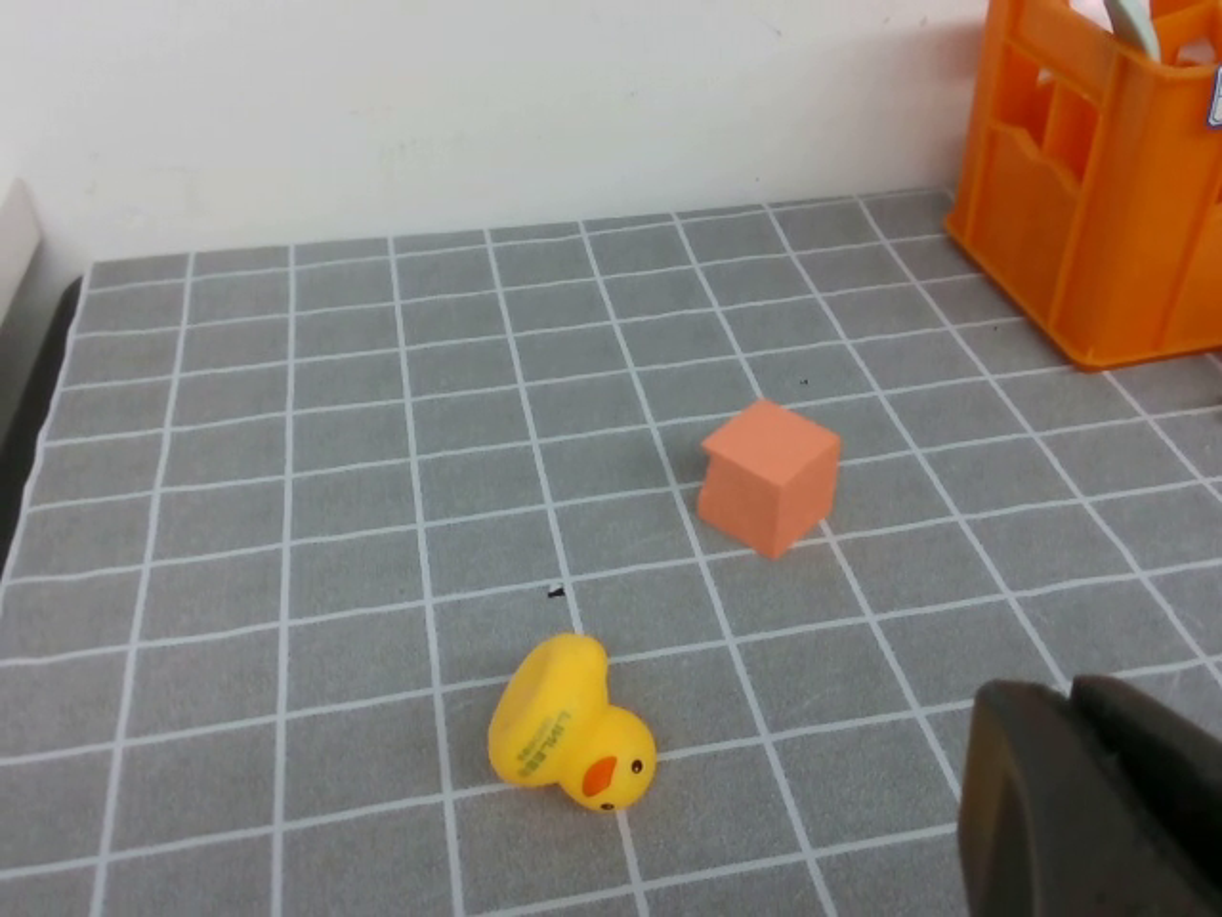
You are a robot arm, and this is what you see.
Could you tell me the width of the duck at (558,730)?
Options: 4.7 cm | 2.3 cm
4.7 cm
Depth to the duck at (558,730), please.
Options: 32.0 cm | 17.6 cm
32.0 cm
